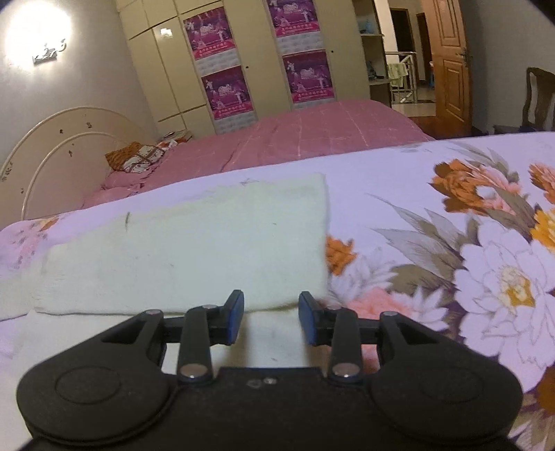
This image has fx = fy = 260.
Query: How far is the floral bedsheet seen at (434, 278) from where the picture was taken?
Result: 163 millimeters
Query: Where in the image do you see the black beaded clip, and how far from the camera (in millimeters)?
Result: can't see any black beaded clip
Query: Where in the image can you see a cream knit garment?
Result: (194, 250)
